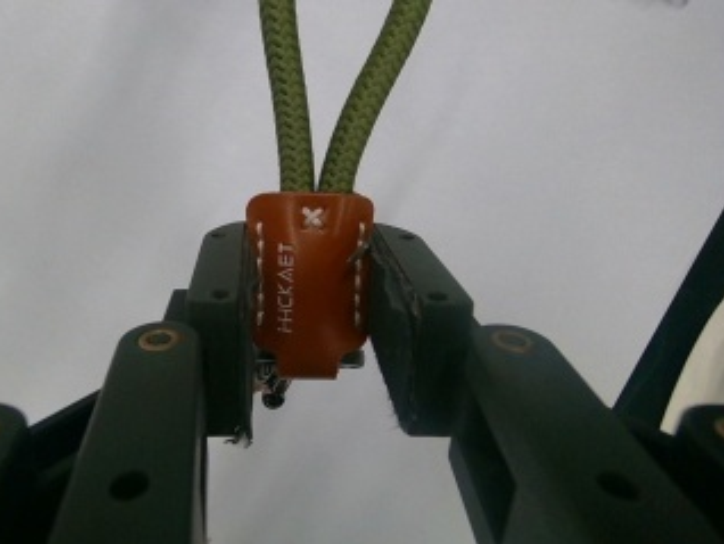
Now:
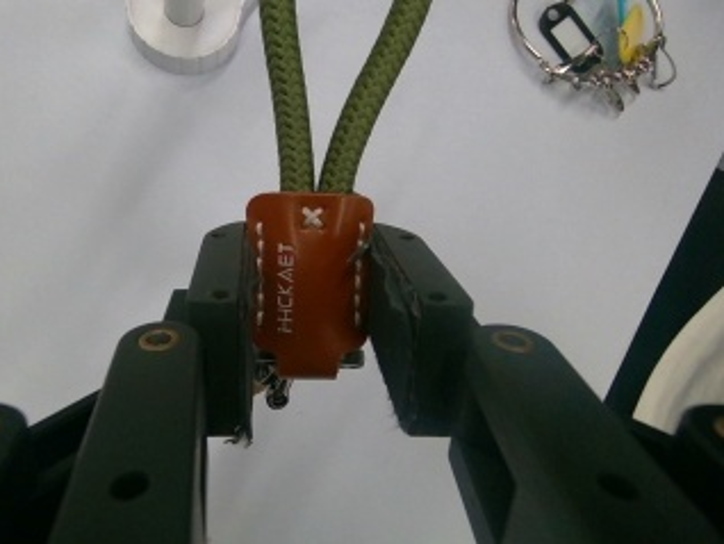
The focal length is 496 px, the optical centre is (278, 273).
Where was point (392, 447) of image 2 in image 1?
hidden
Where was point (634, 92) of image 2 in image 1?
out of view
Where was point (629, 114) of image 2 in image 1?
[699, 3]
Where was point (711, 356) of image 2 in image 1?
out of view
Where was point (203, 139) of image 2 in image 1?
[186, 42]
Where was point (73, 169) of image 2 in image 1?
[42, 77]
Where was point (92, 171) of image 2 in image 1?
[62, 79]
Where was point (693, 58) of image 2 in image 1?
out of view
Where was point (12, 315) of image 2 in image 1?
out of view
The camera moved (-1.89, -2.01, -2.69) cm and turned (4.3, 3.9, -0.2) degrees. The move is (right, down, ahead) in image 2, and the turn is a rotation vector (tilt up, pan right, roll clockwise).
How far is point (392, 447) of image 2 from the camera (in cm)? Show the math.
Match in image 1: hidden, so can't triangulate
Depth ≈ 25.8 cm
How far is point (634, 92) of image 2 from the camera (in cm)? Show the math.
Match in image 1: out of view, so can't triangulate
Depth ≈ 30.9 cm
